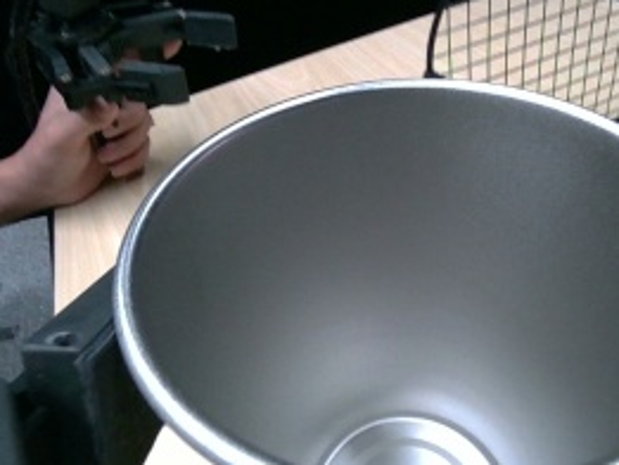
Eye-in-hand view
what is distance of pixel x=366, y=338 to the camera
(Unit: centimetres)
12.3
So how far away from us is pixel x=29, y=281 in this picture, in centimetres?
146.1
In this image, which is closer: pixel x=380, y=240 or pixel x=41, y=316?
pixel x=380, y=240
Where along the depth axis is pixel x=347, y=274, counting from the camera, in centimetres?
11.6
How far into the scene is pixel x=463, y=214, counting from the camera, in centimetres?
10.7
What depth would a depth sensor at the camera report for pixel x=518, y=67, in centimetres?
45.0
